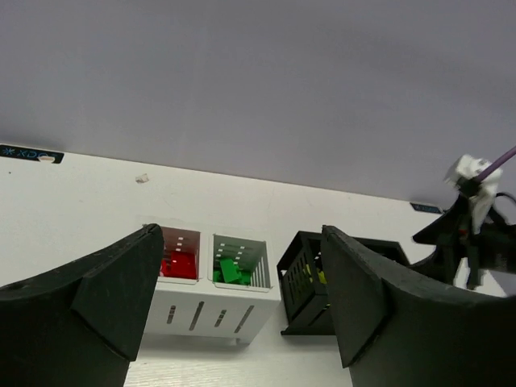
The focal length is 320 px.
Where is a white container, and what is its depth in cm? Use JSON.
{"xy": [201, 306], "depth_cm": 38.1}
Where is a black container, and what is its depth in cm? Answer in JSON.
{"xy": [305, 293], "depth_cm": 44.2}
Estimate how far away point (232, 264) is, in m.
0.451
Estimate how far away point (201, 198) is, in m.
0.652
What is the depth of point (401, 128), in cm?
70.9
